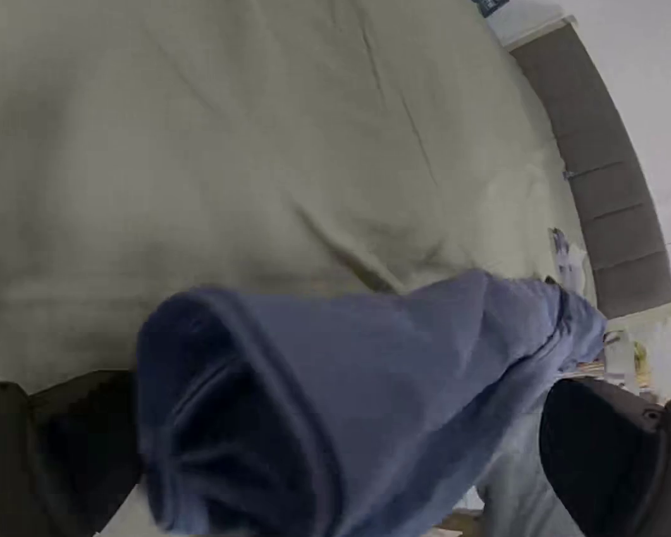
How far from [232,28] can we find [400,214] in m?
0.14

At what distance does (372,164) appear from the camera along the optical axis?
0.657ft

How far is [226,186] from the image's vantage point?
0.12m

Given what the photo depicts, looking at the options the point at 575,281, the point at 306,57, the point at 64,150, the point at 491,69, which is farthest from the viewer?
the point at 575,281

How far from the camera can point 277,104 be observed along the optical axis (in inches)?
5.89

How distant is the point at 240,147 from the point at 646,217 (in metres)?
1.22

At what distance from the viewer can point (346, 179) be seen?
0.18 m

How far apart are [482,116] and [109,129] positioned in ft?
1.57

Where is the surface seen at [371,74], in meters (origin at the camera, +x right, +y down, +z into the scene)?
(0.025, -0.135, 0.225)

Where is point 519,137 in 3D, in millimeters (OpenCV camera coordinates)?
(375, -257, 630)

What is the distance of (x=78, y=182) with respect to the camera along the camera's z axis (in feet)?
0.27

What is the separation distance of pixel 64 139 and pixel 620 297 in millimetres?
1244

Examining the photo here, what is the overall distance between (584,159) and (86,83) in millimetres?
1293

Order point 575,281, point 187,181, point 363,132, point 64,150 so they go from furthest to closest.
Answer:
point 575,281, point 363,132, point 187,181, point 64,150

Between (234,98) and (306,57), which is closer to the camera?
(234,98)

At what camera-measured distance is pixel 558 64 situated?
102.1cm

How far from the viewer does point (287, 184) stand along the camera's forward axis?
0.479 feet

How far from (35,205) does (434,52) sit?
0.42m

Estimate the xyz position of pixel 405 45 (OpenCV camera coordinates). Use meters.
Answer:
(0.065, -0.207, 0.286)

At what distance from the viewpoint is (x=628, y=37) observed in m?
1.07

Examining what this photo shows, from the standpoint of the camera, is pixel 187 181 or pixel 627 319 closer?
pixel 187 181

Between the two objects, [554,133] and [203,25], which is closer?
[203,25]

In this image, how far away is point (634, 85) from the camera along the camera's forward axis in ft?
4.64
